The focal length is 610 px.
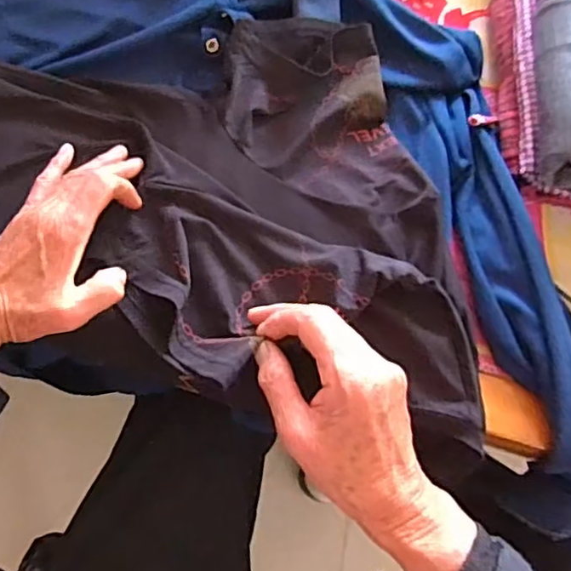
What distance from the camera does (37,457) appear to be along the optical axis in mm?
1003

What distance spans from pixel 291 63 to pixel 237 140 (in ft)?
0.284

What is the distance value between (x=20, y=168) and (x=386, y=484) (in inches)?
13.08

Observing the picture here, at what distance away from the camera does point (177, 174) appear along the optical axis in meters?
0.456

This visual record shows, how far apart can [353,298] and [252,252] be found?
0.077 m

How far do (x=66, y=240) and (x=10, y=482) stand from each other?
74.7 centimetres

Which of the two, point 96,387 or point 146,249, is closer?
point 146,249

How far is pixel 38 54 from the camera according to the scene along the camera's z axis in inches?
18.44

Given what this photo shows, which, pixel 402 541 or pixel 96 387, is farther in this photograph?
pixel 96 387

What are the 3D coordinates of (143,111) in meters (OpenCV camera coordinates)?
(-0.120, -0.146, 0.479)

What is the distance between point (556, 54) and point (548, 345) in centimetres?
21.7

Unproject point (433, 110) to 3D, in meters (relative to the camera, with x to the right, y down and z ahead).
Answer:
(0.115, -0.151, 0.540)

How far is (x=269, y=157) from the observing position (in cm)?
49.0

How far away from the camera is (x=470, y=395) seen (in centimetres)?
45.4

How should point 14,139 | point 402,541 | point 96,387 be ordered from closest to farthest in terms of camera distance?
point 402,541 → point 14,139 → point 96,387

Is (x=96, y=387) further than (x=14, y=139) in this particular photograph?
Yes

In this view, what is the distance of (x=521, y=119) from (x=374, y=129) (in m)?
0.110

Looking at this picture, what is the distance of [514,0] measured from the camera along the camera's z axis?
566 mm

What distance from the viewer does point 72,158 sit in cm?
44.3

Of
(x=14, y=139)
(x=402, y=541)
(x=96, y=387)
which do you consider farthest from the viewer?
(x=96, y=387)

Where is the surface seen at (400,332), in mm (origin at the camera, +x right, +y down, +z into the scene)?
(71, 29, 461)

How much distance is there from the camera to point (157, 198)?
44.5 centimetres

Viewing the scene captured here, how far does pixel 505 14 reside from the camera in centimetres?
57.3
